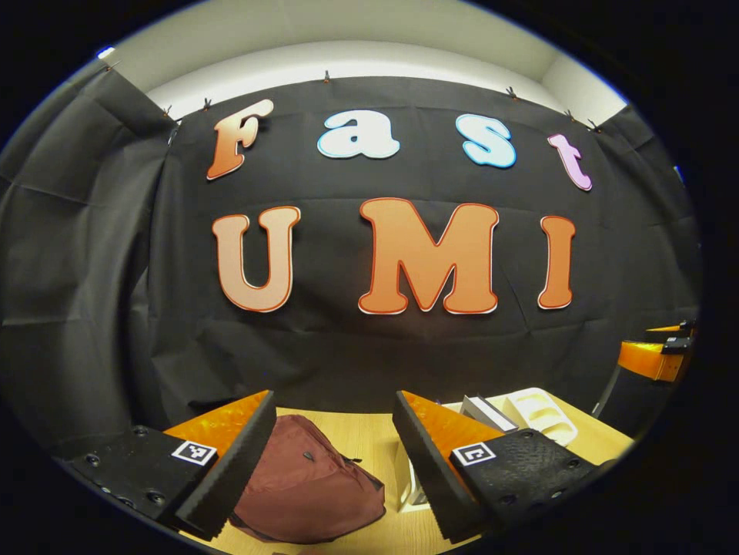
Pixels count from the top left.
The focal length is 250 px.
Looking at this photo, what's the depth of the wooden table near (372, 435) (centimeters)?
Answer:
Its depth is about 56.1 cm.
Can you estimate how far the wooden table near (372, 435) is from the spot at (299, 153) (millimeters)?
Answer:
Roughly 933 mm.
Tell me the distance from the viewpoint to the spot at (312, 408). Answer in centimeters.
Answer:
It's 66.9 cm away.
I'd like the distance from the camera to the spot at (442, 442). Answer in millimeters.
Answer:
Roughly 74 mm.
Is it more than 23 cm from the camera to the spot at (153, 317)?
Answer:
yes
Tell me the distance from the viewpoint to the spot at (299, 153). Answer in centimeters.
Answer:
Somewhere near 60.3 cm.
